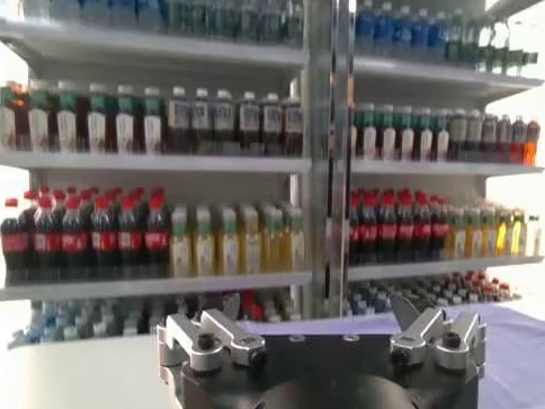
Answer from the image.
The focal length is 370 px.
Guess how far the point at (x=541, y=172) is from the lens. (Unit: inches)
55.5 in
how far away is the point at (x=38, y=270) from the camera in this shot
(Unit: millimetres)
1042 mm
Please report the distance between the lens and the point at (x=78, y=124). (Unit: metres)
1.063 m
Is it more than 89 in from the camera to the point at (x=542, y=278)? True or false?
false
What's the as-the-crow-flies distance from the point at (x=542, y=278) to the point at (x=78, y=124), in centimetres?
185.1 cm
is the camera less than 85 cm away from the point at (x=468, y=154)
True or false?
false
